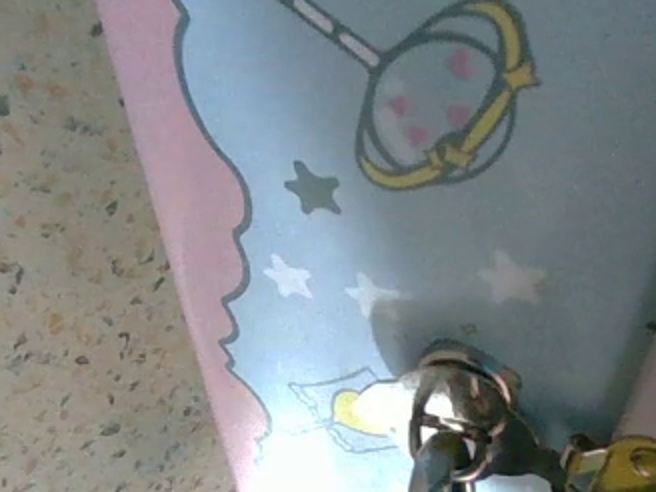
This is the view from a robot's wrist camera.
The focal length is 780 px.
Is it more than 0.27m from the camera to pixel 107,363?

nope

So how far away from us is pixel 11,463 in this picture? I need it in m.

0.137m

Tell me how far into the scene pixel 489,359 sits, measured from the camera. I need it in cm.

9.4cm

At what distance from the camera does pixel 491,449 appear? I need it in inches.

3.7in

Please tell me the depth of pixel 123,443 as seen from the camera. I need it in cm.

15.8cm

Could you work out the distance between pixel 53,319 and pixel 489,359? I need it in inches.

2.9in

